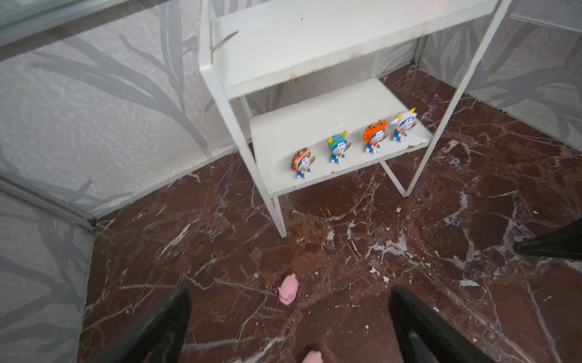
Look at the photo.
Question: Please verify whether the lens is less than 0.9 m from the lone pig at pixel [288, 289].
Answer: yes

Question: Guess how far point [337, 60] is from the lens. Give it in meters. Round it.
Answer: 0.20 m

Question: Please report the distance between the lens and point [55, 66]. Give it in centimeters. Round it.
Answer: 39 cm

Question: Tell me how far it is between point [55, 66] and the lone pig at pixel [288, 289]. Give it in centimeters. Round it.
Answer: 59 cm

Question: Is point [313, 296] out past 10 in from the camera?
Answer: yes

